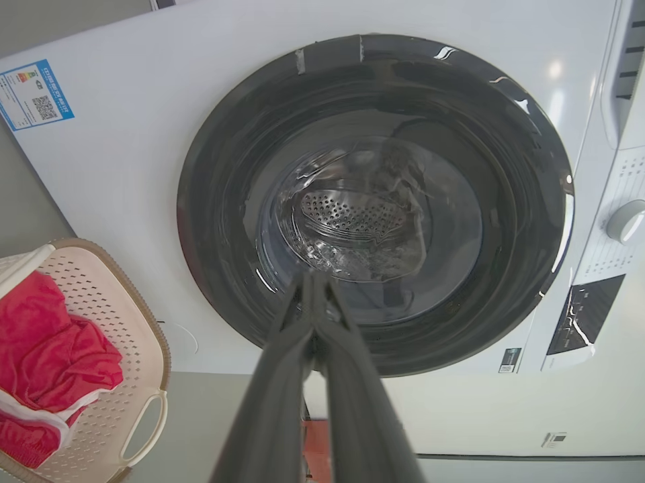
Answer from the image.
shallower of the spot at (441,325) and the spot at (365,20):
The spot at (365,20)
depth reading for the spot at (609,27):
28.5 centimetres
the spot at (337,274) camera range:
52.4 centimetres
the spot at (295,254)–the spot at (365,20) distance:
32.0 centimetres
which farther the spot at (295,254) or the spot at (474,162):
The spot at (295,254)
